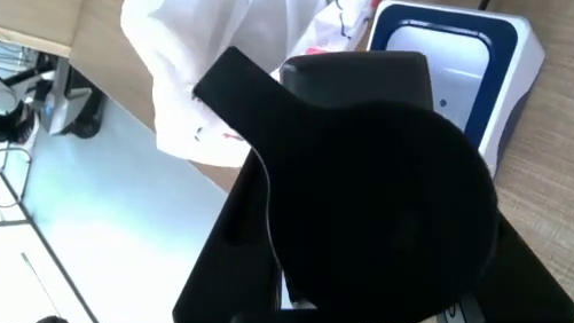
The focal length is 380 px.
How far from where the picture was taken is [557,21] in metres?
0.23

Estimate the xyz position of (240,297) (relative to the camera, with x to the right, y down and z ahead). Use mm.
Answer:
(-9, 26, 74)

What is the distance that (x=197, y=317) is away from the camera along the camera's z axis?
71mm

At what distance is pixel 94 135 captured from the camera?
2.02 meters

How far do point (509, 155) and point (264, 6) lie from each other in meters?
0.28

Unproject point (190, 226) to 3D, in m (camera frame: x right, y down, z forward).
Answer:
(-0.377, 0.254, 1.518)

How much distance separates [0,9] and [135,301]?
139.4cm

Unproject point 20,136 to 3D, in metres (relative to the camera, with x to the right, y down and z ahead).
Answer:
(-1.635, -0.155, 2.396)

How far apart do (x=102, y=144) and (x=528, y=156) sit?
2.08 metres

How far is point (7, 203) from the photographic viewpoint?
2.50 m

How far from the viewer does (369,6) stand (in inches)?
10.02

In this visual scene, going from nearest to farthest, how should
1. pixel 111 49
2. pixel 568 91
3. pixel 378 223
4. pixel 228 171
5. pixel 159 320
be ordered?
pixel 378 223 < pixel 568 91 < pixel 228 171 < pixel 111 49 < pixel 159 320

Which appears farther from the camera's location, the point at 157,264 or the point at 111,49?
the point at 157,264

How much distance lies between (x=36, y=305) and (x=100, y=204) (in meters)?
0.66

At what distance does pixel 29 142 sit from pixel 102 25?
7.625 ft

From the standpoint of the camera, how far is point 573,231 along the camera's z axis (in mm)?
221

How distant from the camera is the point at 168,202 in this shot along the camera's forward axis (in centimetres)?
162.1

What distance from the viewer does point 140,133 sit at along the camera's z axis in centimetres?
181.0

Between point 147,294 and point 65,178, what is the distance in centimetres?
98.5

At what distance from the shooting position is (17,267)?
218.9 centimetres

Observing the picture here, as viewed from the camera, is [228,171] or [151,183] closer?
[228,171]

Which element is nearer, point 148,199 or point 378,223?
point 378,223

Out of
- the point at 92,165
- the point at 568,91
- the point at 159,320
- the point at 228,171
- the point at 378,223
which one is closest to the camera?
the point at 378,223
